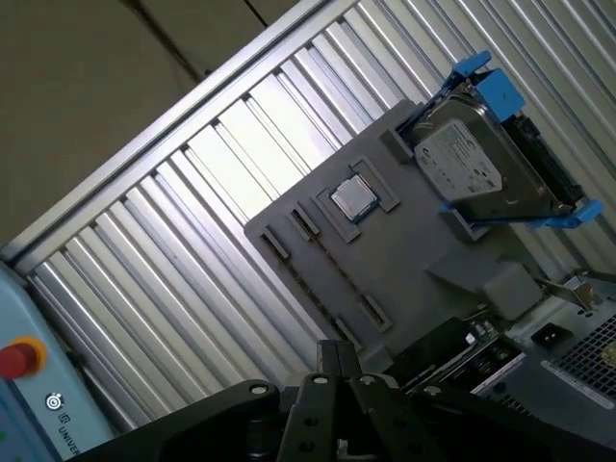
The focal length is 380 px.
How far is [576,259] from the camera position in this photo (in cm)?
37.7

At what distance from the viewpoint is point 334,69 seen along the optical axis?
369mm

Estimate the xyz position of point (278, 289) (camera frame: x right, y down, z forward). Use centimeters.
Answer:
(-3.0, 5.4, 37.7)

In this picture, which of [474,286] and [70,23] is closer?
[474,286]

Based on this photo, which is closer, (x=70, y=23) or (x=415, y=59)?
(x=415, y=59)

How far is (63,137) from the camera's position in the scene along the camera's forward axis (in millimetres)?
1093

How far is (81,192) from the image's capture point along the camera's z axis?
371 millimetres

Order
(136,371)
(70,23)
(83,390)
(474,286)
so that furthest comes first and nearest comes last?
(70,23) → (136,371) → (83,390) → (474,286)

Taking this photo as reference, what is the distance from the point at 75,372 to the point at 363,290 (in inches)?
11.08

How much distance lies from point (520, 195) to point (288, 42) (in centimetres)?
25.6

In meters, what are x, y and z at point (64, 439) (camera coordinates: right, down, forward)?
(-0.224, 0.188, 0.346)

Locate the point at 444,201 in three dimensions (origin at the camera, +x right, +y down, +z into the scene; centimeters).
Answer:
(12.9, -3.2, 36.2)

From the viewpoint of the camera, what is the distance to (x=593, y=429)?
22.9 cm

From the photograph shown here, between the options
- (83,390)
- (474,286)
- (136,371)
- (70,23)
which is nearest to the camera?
(474,286)

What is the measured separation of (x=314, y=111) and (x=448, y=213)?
0.524 ft

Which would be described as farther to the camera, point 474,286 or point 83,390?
point 83,390

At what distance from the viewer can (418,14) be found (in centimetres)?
36.7

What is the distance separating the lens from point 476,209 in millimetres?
312

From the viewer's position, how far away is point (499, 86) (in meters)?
0.21

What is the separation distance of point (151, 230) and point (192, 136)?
101 mm

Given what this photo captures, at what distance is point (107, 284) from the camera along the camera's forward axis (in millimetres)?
379

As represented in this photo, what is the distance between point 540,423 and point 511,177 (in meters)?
0.19

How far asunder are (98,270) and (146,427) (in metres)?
0.34
